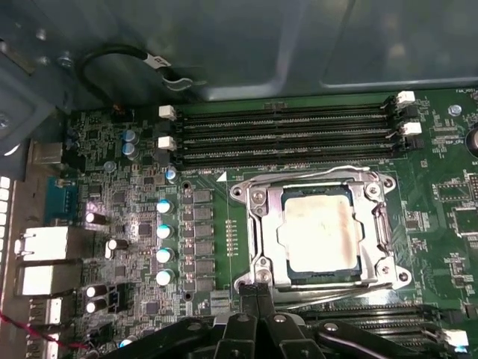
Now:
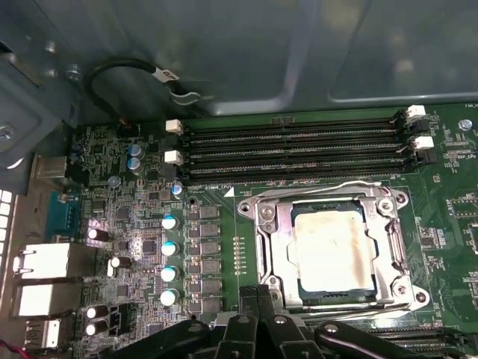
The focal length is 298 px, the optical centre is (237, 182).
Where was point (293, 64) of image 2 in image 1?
[283, 50]
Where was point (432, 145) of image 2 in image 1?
[419, 131]
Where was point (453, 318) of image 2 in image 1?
[433, 296]
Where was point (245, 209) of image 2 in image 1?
[237, 193]
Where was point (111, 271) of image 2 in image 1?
[109, 253]
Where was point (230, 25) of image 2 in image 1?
[219, 12]
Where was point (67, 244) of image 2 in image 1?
[66, 228]
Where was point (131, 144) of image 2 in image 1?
[125, 130]
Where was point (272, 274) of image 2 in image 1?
[262, 255]
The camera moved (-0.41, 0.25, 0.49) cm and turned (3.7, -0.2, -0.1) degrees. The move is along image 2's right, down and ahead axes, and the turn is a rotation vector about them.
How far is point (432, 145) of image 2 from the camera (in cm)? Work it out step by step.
Match in image 1: (419, 131)
Lens distortion: small
Without the rotation = (419, 131) rotated by (-3.7, 0.2, 0.1) degrees = (419, 151)
Shift in x = 419 − 432 = -13 px
Pixels from centre = 419 − 237 = 182 px
Depth = (focal length × move right − pixels from centre × move ahead) / shift = (298 × (-0.41) − 182 × 0.49) / (-13) = (-122.18 − 89.18) / (-13) = -211.36 / (-13) = 16.3 cm
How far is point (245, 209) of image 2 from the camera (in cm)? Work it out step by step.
Match in image 1: (237, 193)
Lens distortion: small
Without the rotation = (237, 193) rotated by (-3.7, 0.2, 0.1) degrees = (238, 212)
Shift in x = 238 − 245 = -7 px, too small to triangulate
Depth by eye ≈ 18.1 cm
